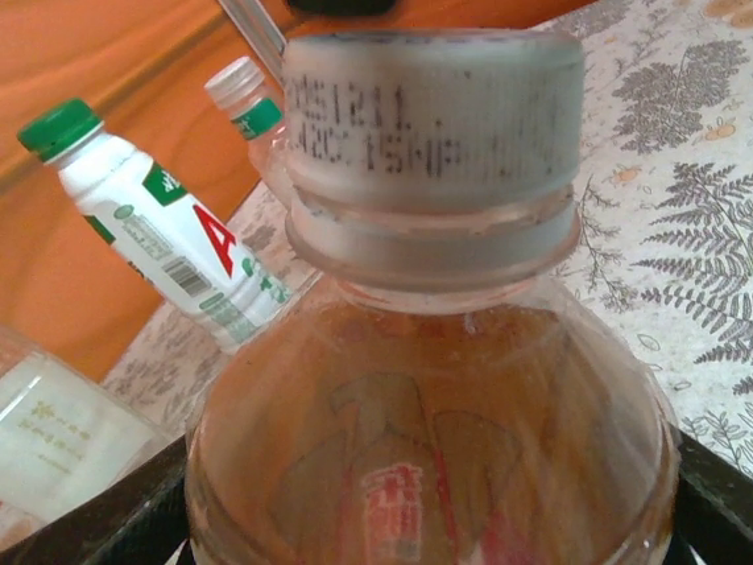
will need to grip the white cap at x=235, y=82, how wide is it
Give it in centimetres. Digits only. 2.5
Roughly how far is the white bottle at x=168, y=235 from the white cap at x=235, y=82 in the actual scene (centimetres)? Digits only. 11.9
Give an estimate of the overall length of the white cap at x=235, y=82. Give it in centimetres. Digits only. 3.9
please estimate depth for the white bottle at x=168, y=235
Give it in centimetres. Digits only. 31.3
